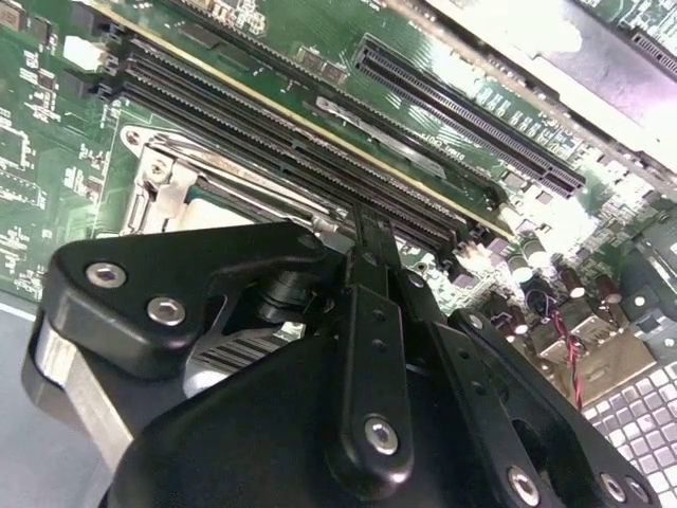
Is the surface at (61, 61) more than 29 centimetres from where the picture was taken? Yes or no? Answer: no
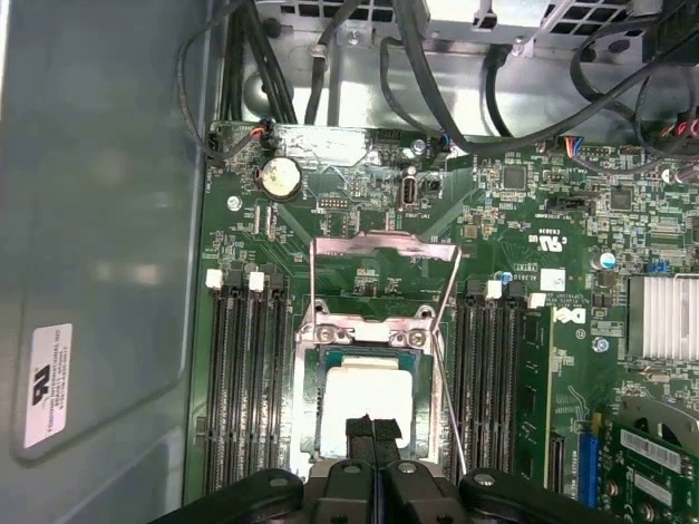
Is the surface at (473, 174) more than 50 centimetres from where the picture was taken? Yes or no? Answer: no
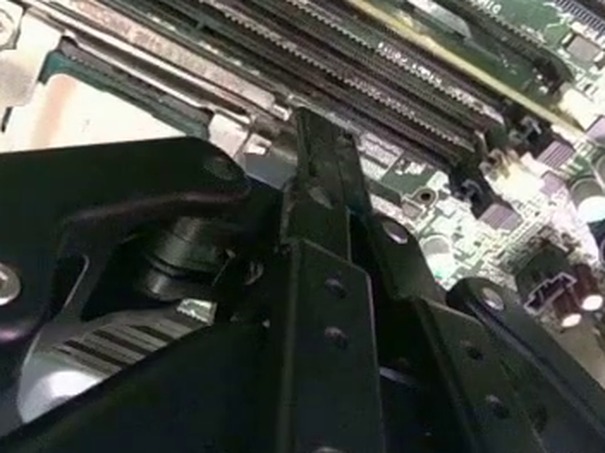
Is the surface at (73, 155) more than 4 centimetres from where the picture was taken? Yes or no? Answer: yes
